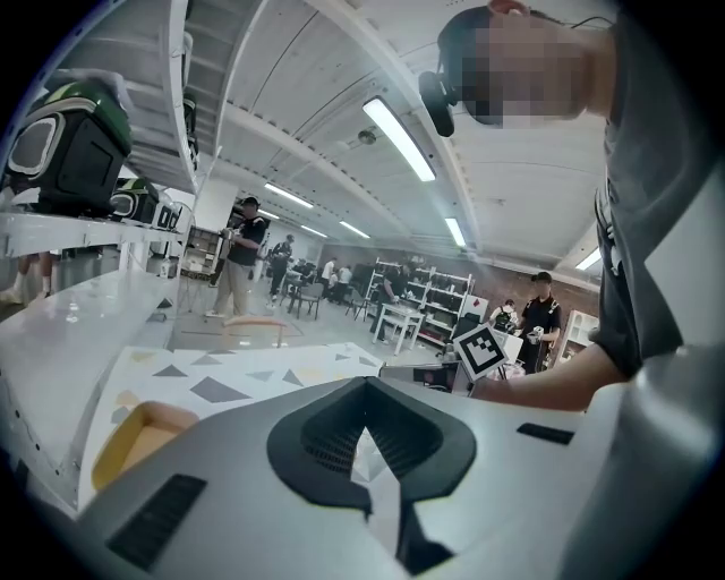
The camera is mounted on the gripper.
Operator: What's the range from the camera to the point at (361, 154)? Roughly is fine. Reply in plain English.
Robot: Estimated at 2.2 m.
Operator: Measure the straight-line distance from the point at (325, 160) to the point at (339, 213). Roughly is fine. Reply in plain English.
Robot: The distance is about 2.3 m.
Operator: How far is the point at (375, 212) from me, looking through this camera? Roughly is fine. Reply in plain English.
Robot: 4.2 m from the camera.
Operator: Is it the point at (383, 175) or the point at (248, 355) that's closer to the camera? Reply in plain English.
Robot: That's the point at (248, 355).
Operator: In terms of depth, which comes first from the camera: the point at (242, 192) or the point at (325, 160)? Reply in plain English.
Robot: the point at (325, 160)
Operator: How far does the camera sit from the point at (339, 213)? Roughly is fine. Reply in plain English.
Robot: Its depth is about 4.8 m.
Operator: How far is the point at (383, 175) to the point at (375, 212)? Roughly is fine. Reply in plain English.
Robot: Best guess: 1.6 m.
